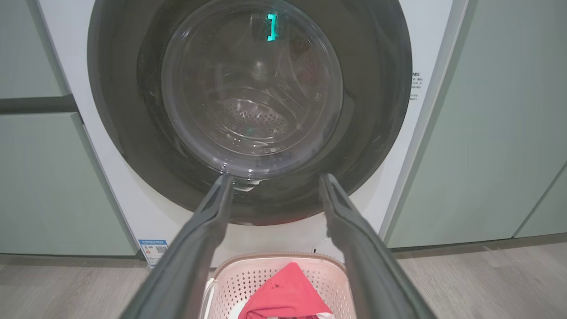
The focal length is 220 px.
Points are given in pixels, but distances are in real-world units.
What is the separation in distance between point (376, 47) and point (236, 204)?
36.3 centimetres

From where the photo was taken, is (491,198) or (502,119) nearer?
(502,119)

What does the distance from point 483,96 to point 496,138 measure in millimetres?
117

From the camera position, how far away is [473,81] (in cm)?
38.1

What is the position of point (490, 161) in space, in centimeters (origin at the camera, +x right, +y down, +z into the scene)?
(45.7, 0.5, 48.1)

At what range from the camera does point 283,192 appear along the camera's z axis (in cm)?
44.2

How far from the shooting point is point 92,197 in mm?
467

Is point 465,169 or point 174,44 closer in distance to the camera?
point 174,44

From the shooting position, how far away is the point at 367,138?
15.00 inches

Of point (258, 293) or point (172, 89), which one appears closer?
point (172, 89)

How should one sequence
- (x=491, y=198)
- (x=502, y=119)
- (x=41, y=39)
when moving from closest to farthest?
(x=41, y=39), (x=502, y=119), (x=491, y=198)

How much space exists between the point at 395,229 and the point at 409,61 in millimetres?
427

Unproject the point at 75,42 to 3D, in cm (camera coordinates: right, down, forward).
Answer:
(-30.8, -17.3, 30.8)

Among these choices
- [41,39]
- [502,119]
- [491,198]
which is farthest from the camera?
[491,198]

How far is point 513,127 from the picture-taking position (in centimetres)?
43.9

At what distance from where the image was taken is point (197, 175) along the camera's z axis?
426 mm

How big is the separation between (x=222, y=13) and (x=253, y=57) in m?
0.075

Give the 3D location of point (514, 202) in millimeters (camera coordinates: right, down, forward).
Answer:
(606, 114, 564)

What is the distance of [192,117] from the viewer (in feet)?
1.352

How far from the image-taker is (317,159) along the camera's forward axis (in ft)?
1.393

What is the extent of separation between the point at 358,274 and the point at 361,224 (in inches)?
0.69

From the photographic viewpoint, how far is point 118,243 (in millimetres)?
550

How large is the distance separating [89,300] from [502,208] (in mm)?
1121
